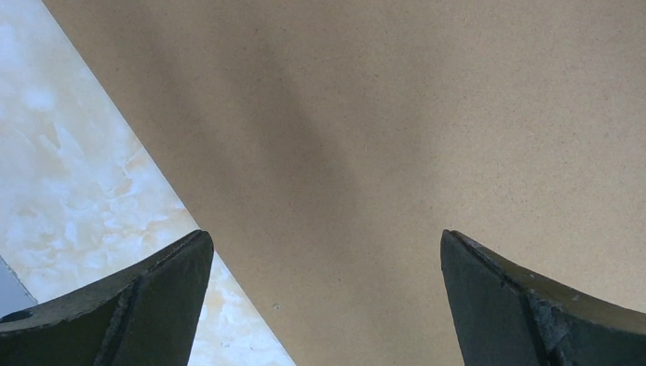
**Which object, the spot at pixel (519, 59) or the spot at pixel (197, 194), has more distance to the camera?**
the spot at pixel (197, 194)

**How far is the spot at pixel (439, 364) from me, looking through this camera? Answer in inches.**
10.2 inches

**How far is the spot at pixel (613, 82) from where the picture was taken? Answer in inches.**
7.4 inches

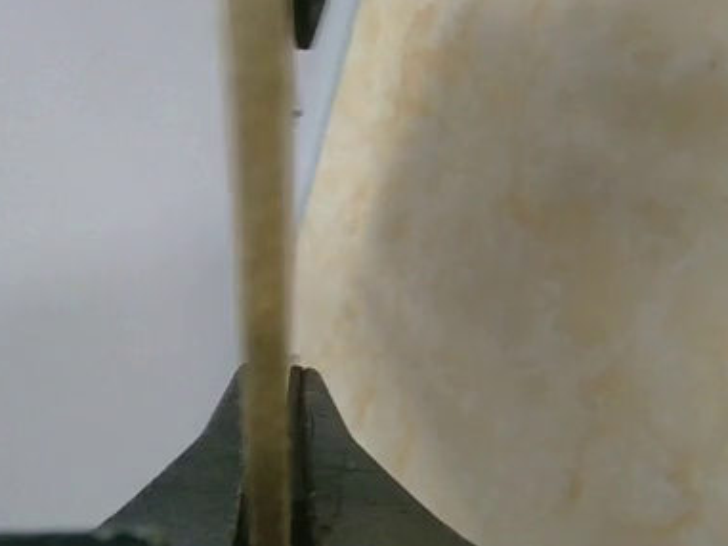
**Which object, the spot at pixel (144, 480) or the spot at pixel (673, 170), has more distance to the camera?**
the spot at pixel (144, 480)

**How far is the spot at pixel (642, 331) from me, looking through this camera? Answer in inches.**
15.9 inches

**How far is the spot at pixel (578, 159) from where the picture was taken? Answer in inches.**
17.6 inches

